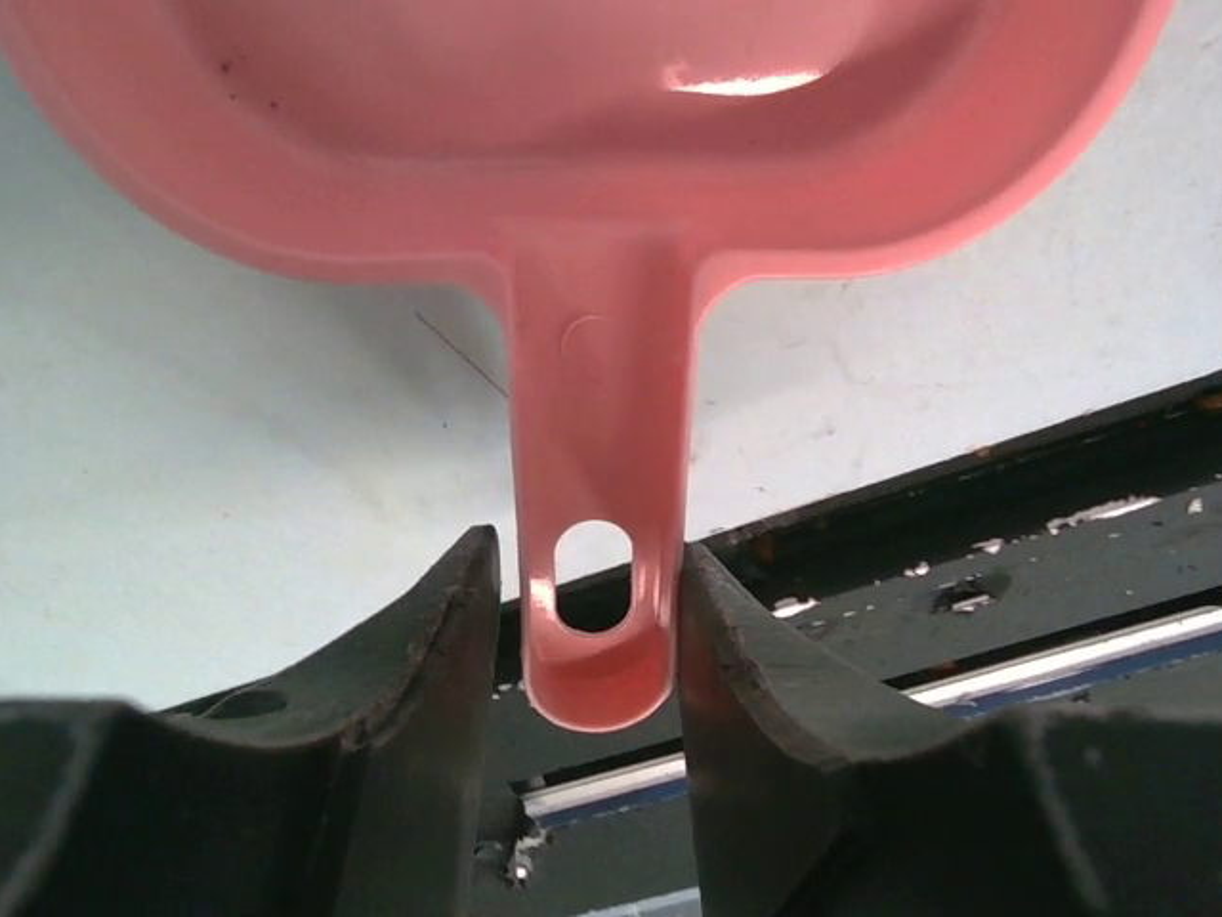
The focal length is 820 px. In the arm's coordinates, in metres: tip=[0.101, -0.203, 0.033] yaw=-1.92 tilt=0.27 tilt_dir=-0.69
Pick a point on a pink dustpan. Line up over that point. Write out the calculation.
Pink dustpan: pixel (600, 157)
Going straight down, the gripper lands at: (577, 475)
Offset right in the image ≈ 0.004 m
Offset up in the image ≈ 0.067 m
Image right, in the arm's axes = (cos(yaw), sin(yaw)) = (cos(-1.92), sin(-1.92)) = (-0.342, -0.940)
Image up, in the arm's axes = (-sin(yaw), cos(yaw)) = (0.940, -0.342)
Move = offset right × image right + offset up × image up = 0.004 × (-0.342, -0.940) + 0.067 × (0.940, -0.342) = (0.062, -0.027) m
Goal = tip + move = (0.101, -0.203) + (0.062, -0.027) = (0.163, -0.230) m
Distance to move = √(0.062² + (-0.027)²) = 0.068 m
Lined up already (within 0.02 m)? 0.068 ≥ 0.02, so no
